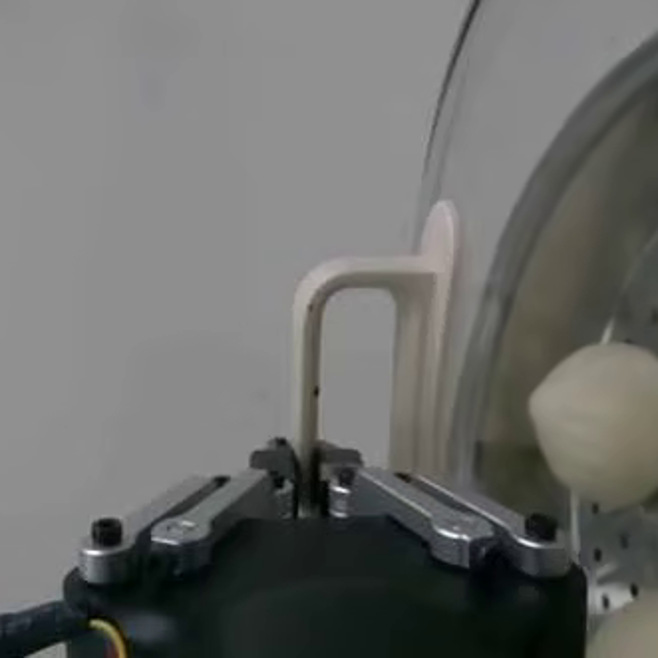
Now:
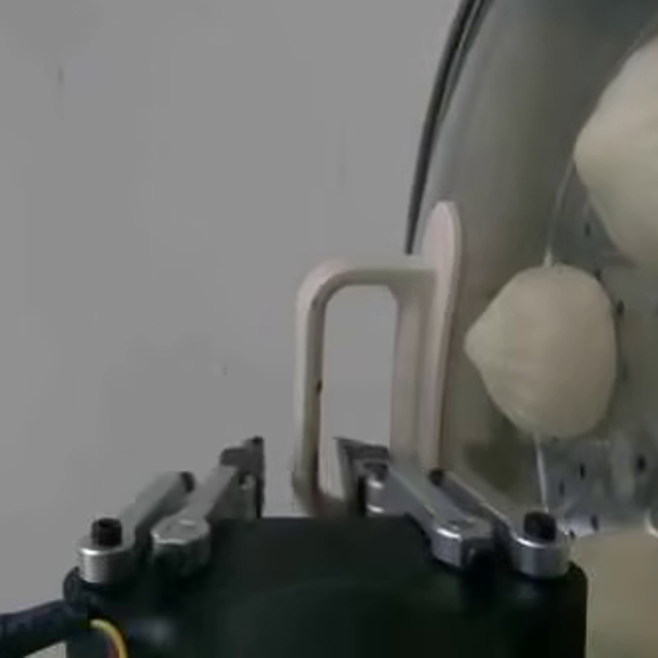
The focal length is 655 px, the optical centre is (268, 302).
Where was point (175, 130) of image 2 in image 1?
[248, 156]
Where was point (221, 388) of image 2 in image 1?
[246, 410]
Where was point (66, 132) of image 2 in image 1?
[142, 139]
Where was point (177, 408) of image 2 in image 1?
[200, 423]
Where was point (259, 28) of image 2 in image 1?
[344, 75]
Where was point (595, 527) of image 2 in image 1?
[634, 595]
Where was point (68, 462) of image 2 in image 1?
[81, 460]
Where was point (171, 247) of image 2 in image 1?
[224, 266]
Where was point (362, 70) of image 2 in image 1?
[433, 131]
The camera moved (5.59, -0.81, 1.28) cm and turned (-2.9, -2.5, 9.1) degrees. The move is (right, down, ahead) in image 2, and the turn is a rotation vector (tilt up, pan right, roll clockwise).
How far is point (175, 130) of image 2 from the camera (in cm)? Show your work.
In image 1: (248, 156)
Lens distortion: small
Without the rotation = (248, 156) rotated by (2.9, 2.5, -9.1) degrees = (251, 124)
Disparity in x = 251 − 175 = 76 px
Pixels from centre = 251 − 268 = -17 px
Depth = (focal length × move right − pixels from centre × move ahead) ÷ disparity = (655 × 5.59 − (-17) × 1.28) ÷ 76 = (3661.45 − (-21.76)) ÷ 76 = 3683.21 ÷ 76 = 48.5 cm
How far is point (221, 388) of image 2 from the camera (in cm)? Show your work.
In image 1: (246, 410)
Lens distortion: small
Without the rotation = (246, 410) rotated by (2.9, 2.5, -9.1) degrees = (289, 376)
Disparity in x = 289 − 221 = 68 px
Pixels from centre = 289 − 268 = 21 px
Depth = (focal length × move right − pixels from centre × move ahead) ÷ disparity = (655 × 5.59 − 21 × 1.28) ÷ 68 = (3661.45 − 26.88) ÷ 68 = 3634.57 ÷ 68 = 53.4 cm
